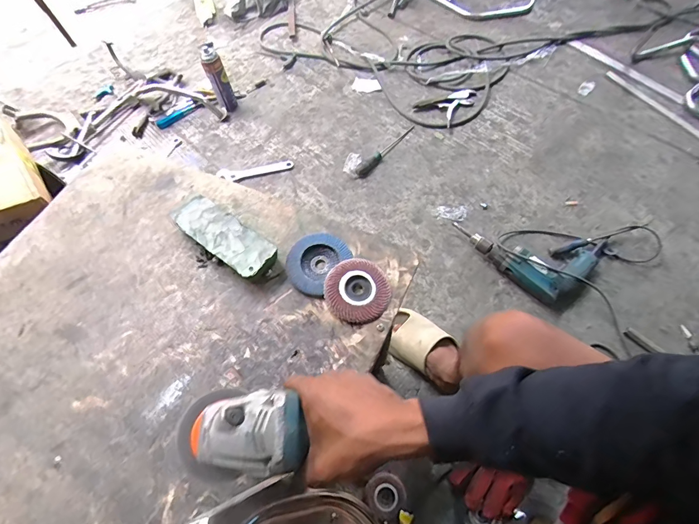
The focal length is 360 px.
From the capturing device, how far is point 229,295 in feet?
1.69

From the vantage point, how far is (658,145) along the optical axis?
124.5 centimetres

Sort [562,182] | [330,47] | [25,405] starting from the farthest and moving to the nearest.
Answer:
[330,47] → [562,182] → [25,405]

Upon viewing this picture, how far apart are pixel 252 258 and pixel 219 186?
0.600ft

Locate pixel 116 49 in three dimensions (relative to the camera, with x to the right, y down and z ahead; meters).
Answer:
(-1.085, -0.991, 1.676)

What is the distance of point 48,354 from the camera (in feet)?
1.62

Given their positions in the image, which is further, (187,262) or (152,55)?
(152,55)

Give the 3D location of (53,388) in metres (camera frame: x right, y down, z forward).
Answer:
(-0.386, 0.166, 0.470)

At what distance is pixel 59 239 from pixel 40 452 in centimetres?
31.4

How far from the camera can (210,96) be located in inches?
56.03

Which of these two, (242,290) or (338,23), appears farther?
(338,23)

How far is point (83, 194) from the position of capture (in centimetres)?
61.3

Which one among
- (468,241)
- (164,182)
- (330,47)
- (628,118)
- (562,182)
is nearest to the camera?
(164,182)

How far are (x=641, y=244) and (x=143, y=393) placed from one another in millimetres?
1268

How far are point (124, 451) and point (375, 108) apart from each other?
126.3cm

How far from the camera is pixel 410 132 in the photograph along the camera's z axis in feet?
4.10

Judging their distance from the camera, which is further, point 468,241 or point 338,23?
point 338,23

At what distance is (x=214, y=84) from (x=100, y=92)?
1.986ft

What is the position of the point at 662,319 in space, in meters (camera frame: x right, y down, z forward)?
(0.807, 0.149, 0.927)

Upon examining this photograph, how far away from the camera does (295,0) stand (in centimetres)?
181.1

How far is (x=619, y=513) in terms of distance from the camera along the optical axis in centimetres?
33.1

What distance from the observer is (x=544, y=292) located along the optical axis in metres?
0.92

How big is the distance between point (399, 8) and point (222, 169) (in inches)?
48.42
